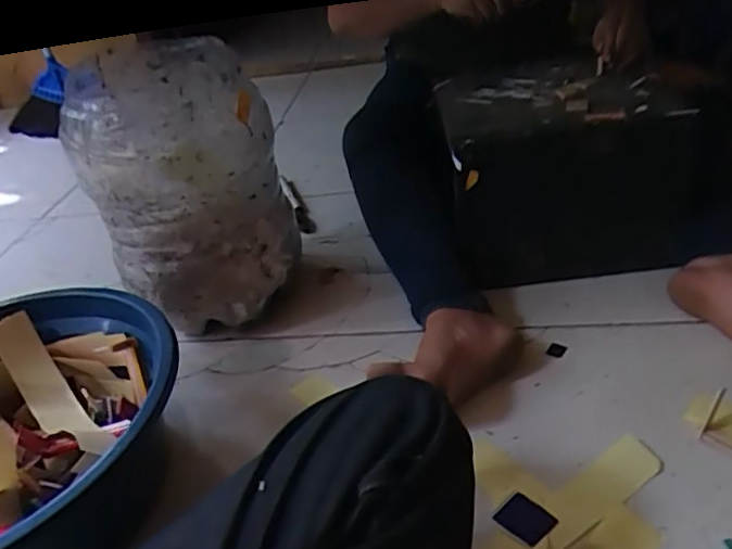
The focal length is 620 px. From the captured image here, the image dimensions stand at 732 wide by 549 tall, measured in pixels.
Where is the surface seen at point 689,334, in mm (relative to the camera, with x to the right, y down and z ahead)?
(358, 67, 688)

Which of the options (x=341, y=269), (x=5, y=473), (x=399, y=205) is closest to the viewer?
(x=5, y=473)

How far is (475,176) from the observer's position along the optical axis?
731 mm

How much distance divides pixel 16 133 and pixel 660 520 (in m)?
1.780

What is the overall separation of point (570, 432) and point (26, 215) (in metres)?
1.198

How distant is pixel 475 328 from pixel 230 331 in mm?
342

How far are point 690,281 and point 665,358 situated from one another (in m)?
0.108

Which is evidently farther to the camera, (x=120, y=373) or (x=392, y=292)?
(x=392, y=292)

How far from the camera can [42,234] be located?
1286mm

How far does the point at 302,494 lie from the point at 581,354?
0.402m

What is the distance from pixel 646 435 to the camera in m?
0.590

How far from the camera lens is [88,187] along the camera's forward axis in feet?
2.414

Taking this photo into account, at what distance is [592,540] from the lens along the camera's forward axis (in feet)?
1.661

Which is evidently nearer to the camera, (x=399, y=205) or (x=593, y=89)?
(x=593, y=89)

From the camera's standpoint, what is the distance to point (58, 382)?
0.699m

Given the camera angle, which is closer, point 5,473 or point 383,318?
point 5,473

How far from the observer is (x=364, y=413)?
439 mm

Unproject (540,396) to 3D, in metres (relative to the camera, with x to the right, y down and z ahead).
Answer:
(0.183, 0.128, 0.651)

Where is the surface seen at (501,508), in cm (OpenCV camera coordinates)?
(11.8, 20.5, 54.4)

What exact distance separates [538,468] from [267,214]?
46.0 cm

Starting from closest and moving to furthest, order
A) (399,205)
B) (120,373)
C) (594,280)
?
(120,373) < (594,280) < (399,205)

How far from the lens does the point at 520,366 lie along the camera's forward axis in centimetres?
68.8

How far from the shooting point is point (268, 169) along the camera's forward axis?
0.812m
